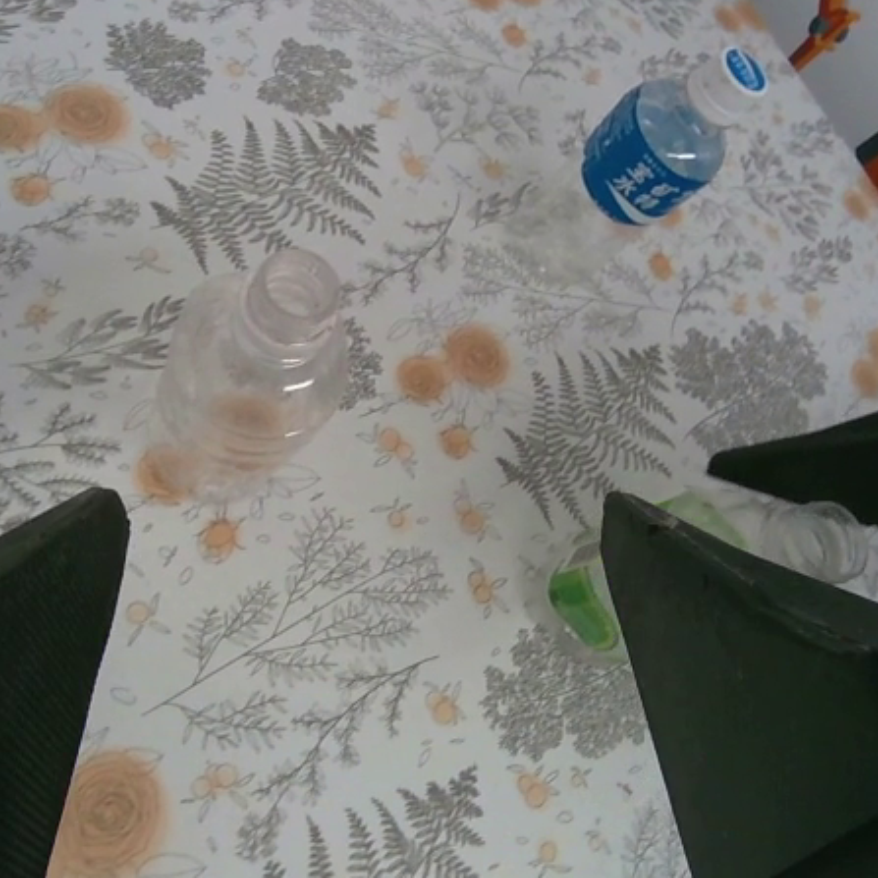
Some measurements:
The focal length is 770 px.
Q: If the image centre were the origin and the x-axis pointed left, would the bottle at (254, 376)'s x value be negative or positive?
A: Positive
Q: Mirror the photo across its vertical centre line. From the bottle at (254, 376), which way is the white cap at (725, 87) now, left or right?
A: Left
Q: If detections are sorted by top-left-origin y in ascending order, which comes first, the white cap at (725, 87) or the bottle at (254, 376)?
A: The white cap
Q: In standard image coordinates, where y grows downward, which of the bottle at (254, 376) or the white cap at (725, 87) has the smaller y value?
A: The white cap
